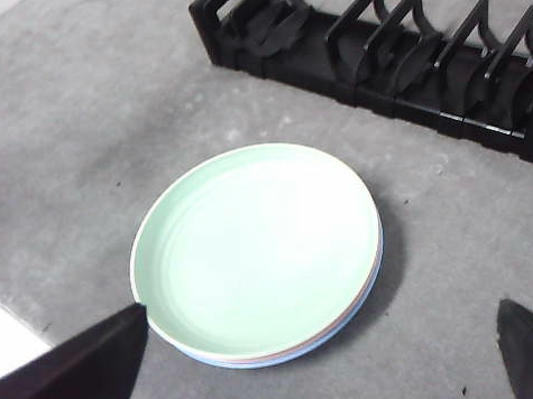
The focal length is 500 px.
the green plate at <254, 251> left/right from fingers	5.9 cm to the left
lateral correction for the black rack at <494, 96>	right
the green plate at <254, 251> forward offset from the jaw tips along the gripper's pointing direction	28.7 cm
the black rack at <494, 96> distance along gripper axis	34.2 cm
